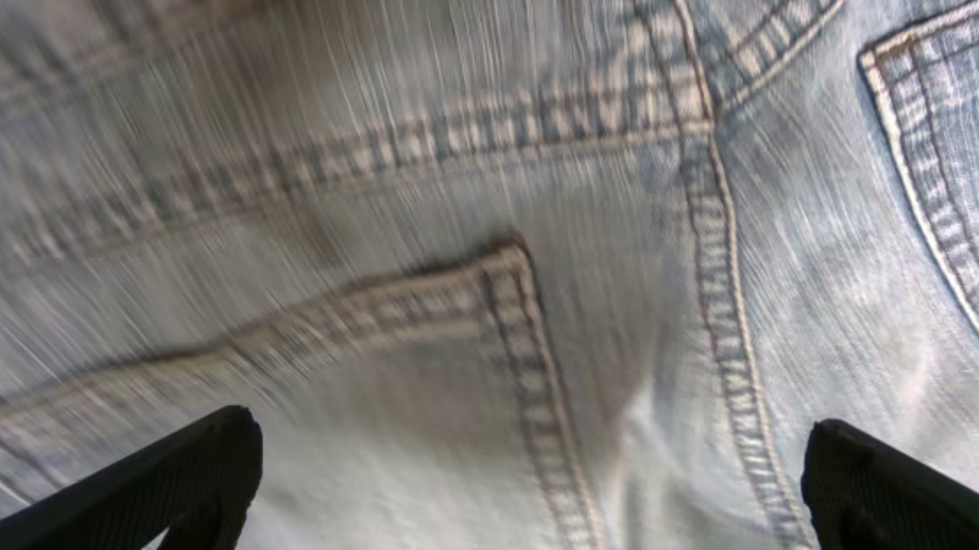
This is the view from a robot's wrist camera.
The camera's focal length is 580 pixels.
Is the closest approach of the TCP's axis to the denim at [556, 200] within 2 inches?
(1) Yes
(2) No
1
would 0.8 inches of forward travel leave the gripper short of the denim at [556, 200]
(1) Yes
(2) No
1
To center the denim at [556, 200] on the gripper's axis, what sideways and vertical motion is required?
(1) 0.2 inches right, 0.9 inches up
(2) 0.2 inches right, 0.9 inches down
1
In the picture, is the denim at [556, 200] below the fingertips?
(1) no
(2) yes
1
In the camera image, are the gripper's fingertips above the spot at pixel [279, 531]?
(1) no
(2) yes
2
